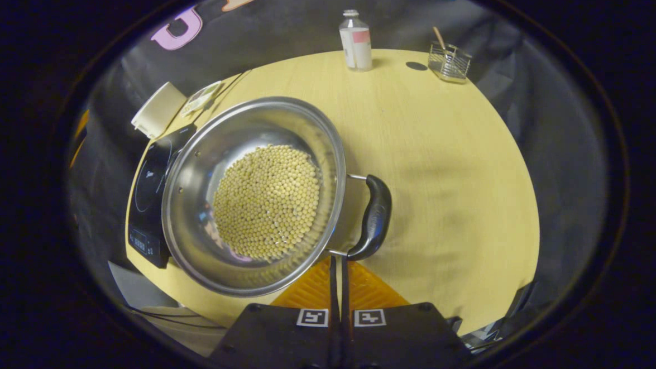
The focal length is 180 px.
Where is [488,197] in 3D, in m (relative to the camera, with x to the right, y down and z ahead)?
(0.232, 0.020, 0.182)

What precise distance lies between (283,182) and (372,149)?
0.135 meters

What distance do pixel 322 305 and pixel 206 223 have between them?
254 mm

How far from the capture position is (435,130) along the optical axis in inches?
9.56

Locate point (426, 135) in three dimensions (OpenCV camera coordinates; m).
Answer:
(0.153, -0.087, 0.242)

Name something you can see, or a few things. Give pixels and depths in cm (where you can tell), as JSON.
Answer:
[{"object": "black side handle", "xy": [375, 216], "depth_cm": 13.4}, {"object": "worktop", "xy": [443, 167], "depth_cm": 21.7}, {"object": "induction cooktop", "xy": [147, 195]}]

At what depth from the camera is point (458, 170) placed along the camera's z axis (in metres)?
0.209

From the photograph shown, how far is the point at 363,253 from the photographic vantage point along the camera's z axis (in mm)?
130

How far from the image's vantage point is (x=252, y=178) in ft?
0.835

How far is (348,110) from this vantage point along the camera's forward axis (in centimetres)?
29.3

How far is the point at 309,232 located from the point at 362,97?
28.4cm

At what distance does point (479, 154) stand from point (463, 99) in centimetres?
16.8

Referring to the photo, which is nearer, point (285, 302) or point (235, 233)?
point (285, 302)

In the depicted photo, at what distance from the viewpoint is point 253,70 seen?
0.470m

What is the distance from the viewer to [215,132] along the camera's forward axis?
0.773 ft

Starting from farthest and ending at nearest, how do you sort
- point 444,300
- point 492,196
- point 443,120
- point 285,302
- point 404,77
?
point 404,77
point 443,120
point 492,196
point 444,300
point 285,302

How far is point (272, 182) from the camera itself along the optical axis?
247mm

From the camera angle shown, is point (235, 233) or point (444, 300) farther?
point (235, 233)
